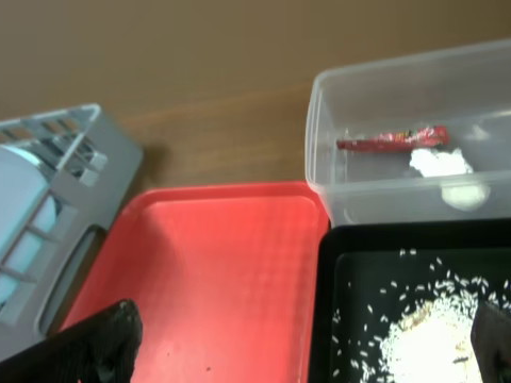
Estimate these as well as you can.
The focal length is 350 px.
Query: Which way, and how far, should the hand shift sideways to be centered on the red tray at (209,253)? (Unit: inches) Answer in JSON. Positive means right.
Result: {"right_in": -4.7}
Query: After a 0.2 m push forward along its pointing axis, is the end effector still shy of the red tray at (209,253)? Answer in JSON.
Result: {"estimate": true}
